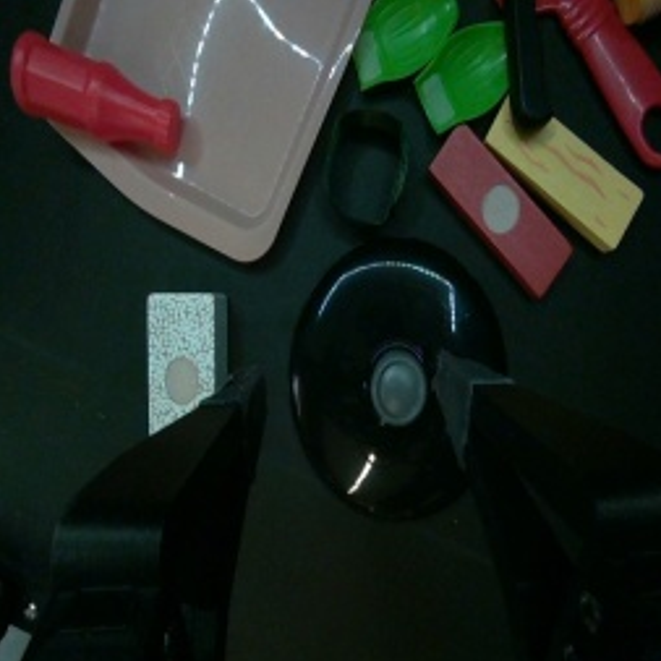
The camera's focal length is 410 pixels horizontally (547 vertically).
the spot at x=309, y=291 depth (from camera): 239 mm
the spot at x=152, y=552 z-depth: 69 mm
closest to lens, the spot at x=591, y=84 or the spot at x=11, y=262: the spot at x=591, y=84
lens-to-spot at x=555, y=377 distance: 221 mm
